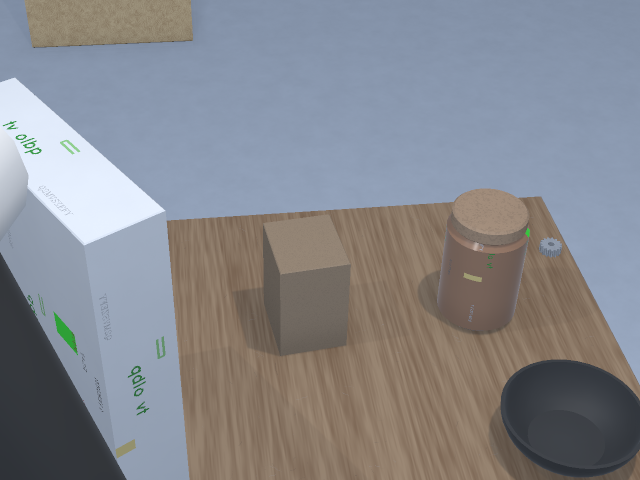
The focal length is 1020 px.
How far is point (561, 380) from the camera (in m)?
0.876
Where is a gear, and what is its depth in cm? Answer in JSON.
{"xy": [550, 247], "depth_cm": 104.0}
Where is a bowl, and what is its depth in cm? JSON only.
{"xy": [571, 417], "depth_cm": 86.6}
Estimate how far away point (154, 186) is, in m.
2.425
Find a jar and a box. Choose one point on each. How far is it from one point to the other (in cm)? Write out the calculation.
Jar: pixel (483, 259), depth: about 89.2 cm
Box: pixel (306, 284), depth: about 87.4 cm
Gap in the image plane: about 15.7 cm
Depth gap = 89.2 - 87.4 = 1.8 cm
Total distance = sqrt(gap in the image plane^2 + depth gap^2) = sqrt(15.7^2 + 1.8^2) = 15.8 cm
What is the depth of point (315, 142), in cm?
259.2
